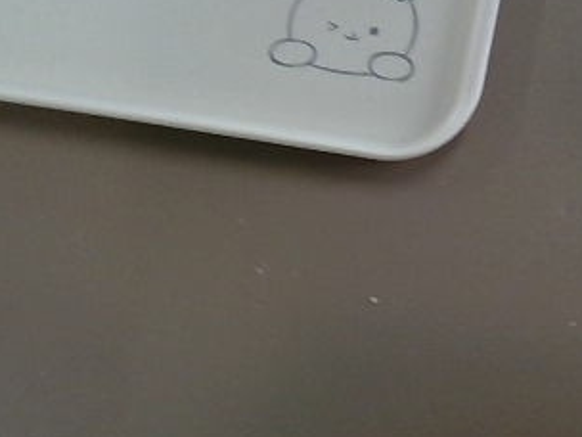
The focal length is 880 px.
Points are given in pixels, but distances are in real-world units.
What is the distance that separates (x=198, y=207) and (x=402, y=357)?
0.331ft

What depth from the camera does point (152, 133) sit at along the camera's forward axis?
0.369 metres

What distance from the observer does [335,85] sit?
356mm

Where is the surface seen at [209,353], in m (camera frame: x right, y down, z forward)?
(-0.031, 0.052, 0.344)

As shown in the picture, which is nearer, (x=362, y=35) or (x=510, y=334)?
(x=510, y=334)

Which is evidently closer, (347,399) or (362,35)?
(347,399)

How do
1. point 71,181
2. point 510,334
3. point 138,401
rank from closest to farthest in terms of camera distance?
point 510,334
point 138,401
point 71,181

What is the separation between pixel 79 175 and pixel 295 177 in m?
0.089

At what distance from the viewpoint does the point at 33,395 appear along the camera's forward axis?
354 mm

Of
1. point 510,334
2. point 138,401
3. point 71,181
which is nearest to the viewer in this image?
point 510,334

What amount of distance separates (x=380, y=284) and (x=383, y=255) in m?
0.011

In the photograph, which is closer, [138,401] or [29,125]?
[138,401]

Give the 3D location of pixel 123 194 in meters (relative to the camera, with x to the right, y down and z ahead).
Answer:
(-0.066, -0.010, 0.366)

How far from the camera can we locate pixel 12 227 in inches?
14.65

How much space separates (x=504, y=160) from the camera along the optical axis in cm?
33.6

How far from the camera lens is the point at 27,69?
386 millimetres

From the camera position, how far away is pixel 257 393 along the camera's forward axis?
1.104 feet

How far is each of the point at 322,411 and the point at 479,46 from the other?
0.151m

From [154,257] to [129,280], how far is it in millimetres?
13

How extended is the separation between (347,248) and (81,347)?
110 mm

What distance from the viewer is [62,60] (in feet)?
1.258

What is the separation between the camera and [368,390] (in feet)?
1.075

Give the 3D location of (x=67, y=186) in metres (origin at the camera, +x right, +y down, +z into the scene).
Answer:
(-0.089, -0.013, 0.371)
